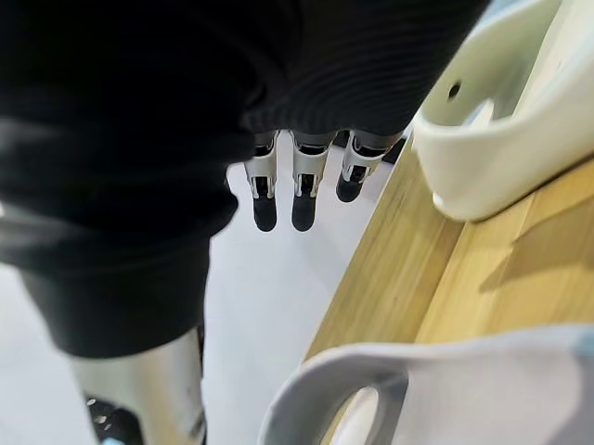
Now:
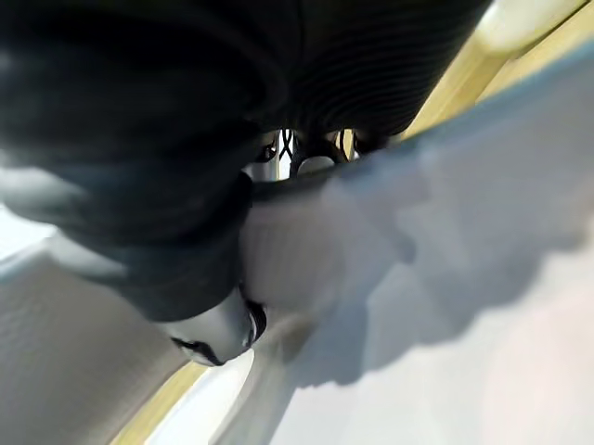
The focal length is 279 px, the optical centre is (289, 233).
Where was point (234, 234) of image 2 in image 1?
on the gripper
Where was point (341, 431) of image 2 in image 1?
out of view
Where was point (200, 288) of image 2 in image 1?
on the gripper
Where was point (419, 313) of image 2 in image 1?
out of view
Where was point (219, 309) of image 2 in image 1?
on the gripper
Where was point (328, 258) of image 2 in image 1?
out of view
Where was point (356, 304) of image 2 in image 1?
out of view
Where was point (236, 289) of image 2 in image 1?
on the gripper
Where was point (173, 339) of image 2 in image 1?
on the gripper
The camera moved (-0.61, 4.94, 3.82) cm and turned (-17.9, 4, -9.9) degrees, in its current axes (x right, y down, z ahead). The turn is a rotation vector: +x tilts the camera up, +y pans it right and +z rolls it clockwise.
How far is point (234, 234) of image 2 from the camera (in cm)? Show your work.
Same point in image 1: it moves with the camera, so can't triangulate
Depth ~ 6.5 cm
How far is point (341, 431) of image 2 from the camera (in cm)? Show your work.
Same point in image 1: out of view, so can't triangulate
Depth ~ 7.4 cm
